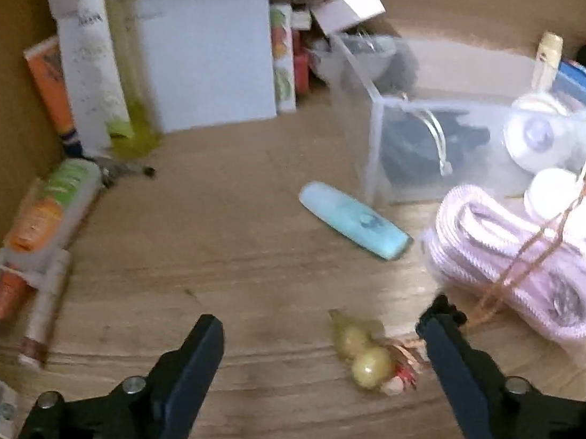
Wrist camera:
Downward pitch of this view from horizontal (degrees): 44
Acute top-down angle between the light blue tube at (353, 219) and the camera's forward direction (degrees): 41
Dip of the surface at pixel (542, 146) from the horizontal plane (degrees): 85
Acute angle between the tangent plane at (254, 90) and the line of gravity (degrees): 2
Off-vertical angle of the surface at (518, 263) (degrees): 77
